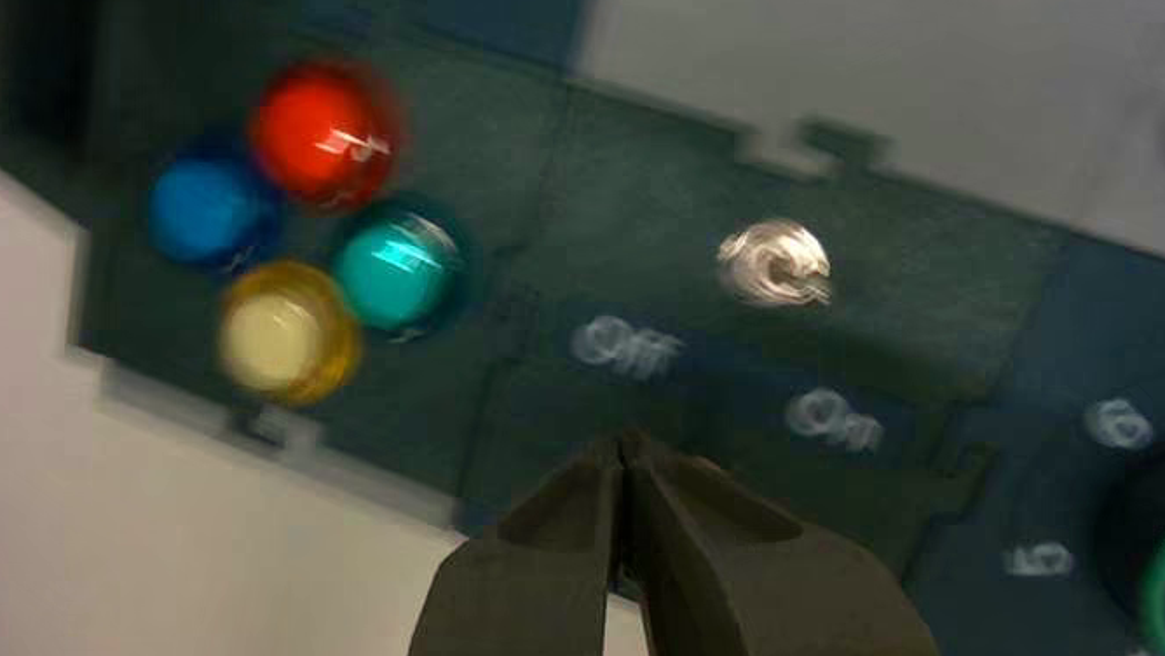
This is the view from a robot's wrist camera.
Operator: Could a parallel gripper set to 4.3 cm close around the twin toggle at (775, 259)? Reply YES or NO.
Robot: YES
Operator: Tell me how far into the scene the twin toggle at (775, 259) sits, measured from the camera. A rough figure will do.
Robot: The camera is 0.15 m from the twin toggle at (775, 259).
